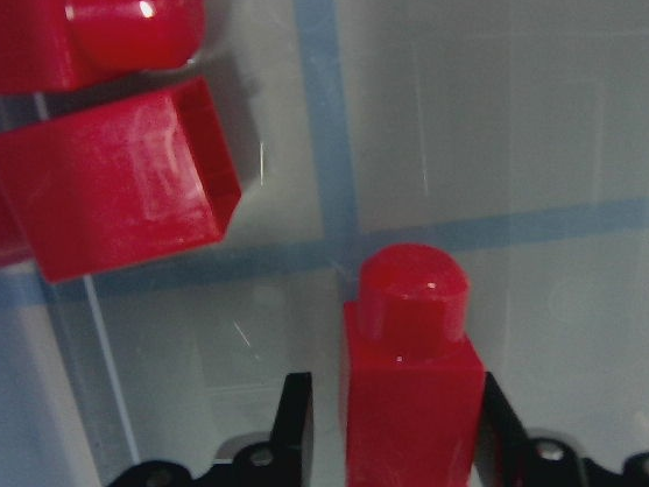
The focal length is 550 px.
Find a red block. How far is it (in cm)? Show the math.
Pixel: (125, 183)
Opposite edges: (75, 114), (118, 267)
Span in the image = sqrt((118 - 75)**2 + (267 - 114)**2) = 159 px
Physical span ~ 3.8 cm
Distance = focal length * physical span / span in the image = 550 * 3.8 / 159 = 13.1 cm
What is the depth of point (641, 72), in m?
0.169
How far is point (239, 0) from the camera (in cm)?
15.0
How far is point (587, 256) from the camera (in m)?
0.190
